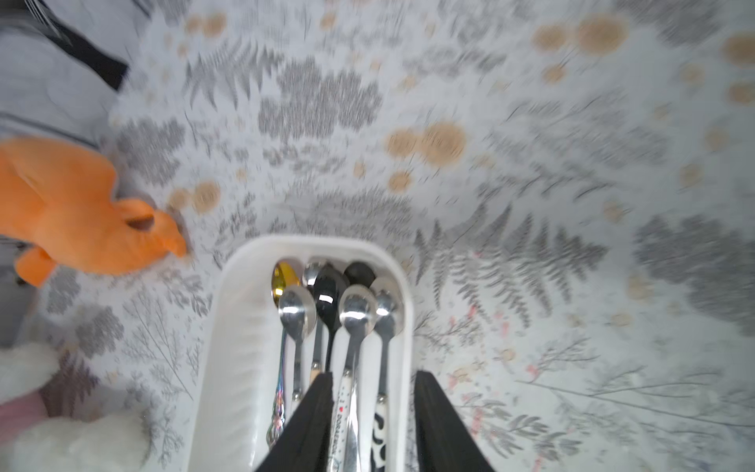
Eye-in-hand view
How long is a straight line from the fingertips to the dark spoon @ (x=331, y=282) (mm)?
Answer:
around 152 millimetres
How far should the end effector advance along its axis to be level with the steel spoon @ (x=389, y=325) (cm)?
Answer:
around 11 centimetres
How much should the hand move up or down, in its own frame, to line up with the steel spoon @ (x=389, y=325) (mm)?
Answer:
82 millimetres down
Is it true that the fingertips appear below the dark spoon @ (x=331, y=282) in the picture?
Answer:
yes
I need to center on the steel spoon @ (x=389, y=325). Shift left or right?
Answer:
right
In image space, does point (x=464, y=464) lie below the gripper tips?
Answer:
yes
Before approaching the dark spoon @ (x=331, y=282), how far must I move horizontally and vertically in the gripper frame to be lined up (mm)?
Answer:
40 millimetres left; 56 millimetres down
